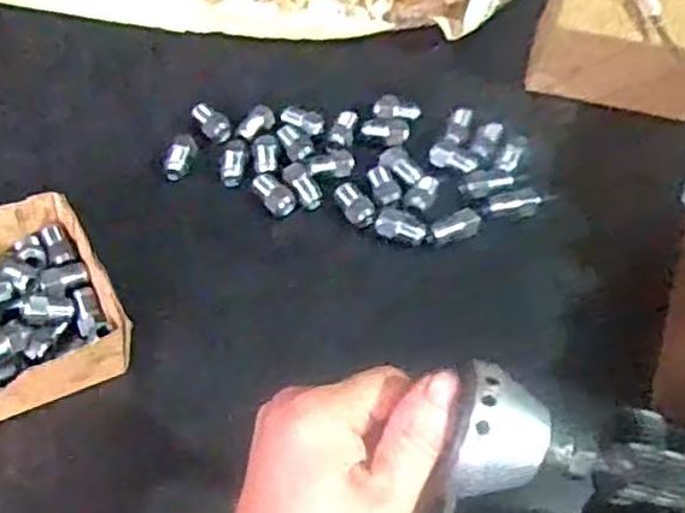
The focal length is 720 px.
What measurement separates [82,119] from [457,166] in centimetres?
28.8

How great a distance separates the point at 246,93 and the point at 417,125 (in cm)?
13.2

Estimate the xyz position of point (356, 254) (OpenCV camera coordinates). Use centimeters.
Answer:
(0.7, 0.1, 54.5)

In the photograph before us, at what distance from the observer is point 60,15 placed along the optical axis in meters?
0.642

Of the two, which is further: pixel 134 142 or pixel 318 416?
pixel 134 142

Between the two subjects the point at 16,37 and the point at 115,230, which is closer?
the point at 115,230

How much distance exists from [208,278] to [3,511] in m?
0.213

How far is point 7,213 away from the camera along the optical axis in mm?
457

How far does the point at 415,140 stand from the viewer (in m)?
0.601

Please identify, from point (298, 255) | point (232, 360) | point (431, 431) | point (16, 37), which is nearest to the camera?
point (431, 431)

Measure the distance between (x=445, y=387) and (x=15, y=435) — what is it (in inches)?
10.82

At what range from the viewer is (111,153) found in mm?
560

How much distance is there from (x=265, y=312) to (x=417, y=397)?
0.803ft

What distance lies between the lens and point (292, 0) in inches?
26.38

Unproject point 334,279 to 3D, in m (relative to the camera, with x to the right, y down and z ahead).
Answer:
(-0.007, 0.018, 0.535)

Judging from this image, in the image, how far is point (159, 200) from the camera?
1.769 ft

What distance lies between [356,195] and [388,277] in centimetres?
6.7

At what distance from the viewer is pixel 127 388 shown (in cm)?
43.9

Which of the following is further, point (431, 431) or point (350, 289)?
point (350, 289)

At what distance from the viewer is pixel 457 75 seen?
65.9 centimetres

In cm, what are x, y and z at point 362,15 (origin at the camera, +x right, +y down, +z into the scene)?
(0.8, -19.6, 67.9)

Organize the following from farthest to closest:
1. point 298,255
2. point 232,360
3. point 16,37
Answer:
1. point 16,37
2. point 298,255
3. point 232,360

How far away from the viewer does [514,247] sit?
0.551m
